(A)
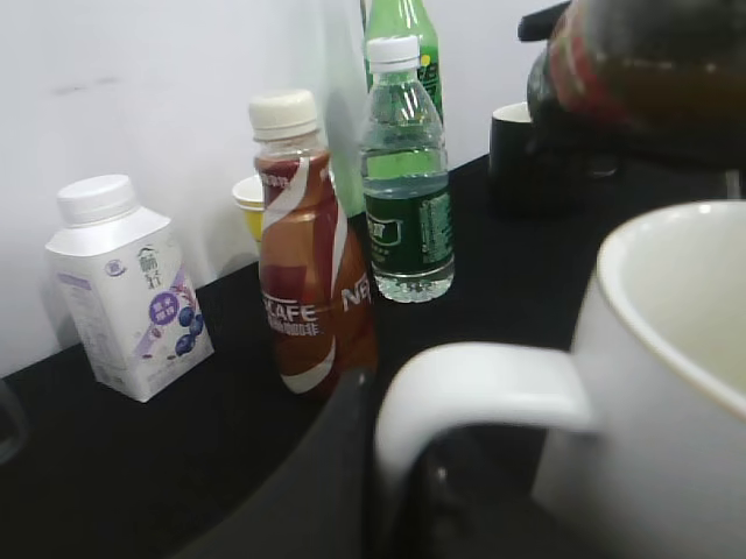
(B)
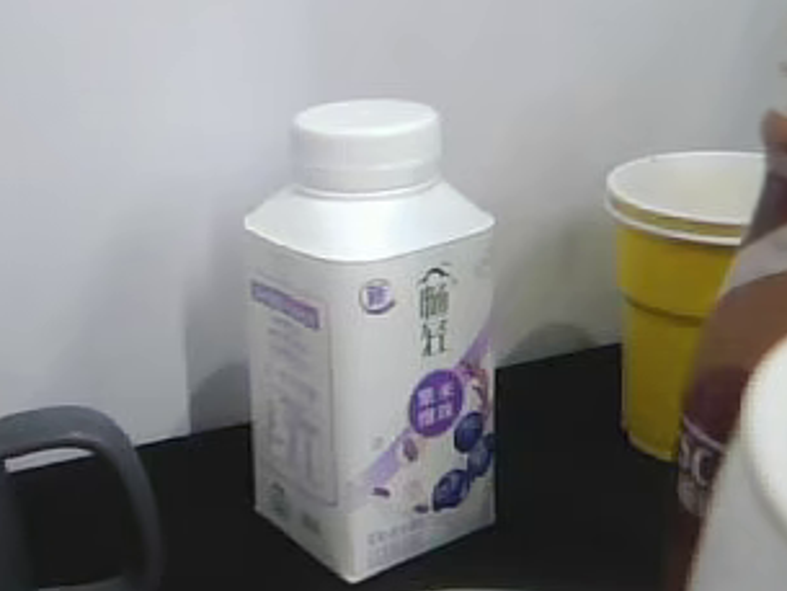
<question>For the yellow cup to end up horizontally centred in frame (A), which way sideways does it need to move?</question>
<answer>Right</answer>
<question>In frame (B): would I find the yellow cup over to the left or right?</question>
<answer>Right</answer>
